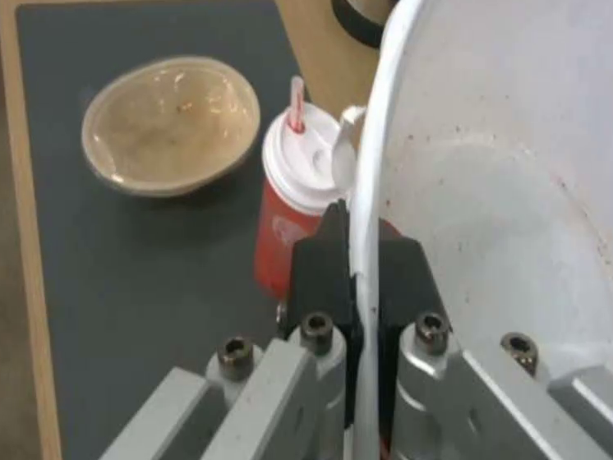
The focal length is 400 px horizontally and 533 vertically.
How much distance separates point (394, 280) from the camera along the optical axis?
0.105 metres

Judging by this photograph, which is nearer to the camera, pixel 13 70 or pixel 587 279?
pixel 587 279

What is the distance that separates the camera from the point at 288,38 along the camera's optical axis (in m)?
0.696

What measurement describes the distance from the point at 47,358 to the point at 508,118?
1.506 ft

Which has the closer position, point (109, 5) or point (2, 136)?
point (109, 5)

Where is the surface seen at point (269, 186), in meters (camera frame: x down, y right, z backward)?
(-0.032, -0.035, -0.383)

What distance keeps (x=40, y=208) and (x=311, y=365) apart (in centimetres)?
50.4

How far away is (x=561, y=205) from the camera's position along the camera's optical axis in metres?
0.199

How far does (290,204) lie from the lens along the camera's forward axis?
0.361m

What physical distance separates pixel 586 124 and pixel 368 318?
16.5 centimetres

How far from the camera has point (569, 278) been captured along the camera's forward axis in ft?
0.645

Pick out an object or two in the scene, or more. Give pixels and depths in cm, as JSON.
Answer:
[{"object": "wide white plastic bowl", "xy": [546, 185], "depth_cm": 19.9}, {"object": "red cup", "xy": [294, 209], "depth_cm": 36.9}, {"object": "tan paper bowl", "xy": [171, 122], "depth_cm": 53.9}]

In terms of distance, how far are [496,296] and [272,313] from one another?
343 millimetres

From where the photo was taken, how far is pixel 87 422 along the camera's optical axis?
16.12 inches

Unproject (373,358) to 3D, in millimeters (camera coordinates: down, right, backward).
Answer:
(24, 17, -99)

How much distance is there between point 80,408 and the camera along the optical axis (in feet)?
1.353

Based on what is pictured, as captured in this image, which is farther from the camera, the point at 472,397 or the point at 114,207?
the point at 114,207

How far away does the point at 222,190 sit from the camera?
54.9 cm
